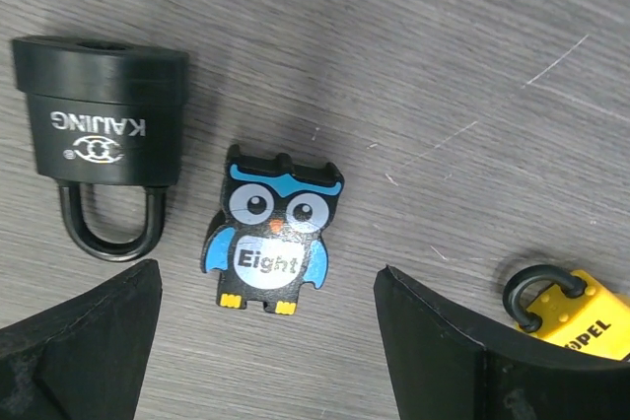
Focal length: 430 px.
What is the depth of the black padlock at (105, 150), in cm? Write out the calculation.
True size ≈ 5.1 cm
Edges: (34, 143), (180, 158)
Size in the image = √((180 - 34)² + (158 - 143)²) = 147 px
Distance = focal length · true size / size in the image = 430 · 5.1 / 147 = 14.9 cm
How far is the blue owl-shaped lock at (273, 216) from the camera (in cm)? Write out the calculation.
True size ≈ 6.6 cm
Edges: (257, 301), (285, 154)
Size in the image = √((285 - 257)² + (301 - 154)²) = 150 px
Distance = focal length · true size / size in the image = 430 · 6.6 / 150 = 18.9 cm
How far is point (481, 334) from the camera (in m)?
0.084
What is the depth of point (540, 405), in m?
0.058
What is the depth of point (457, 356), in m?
0.083
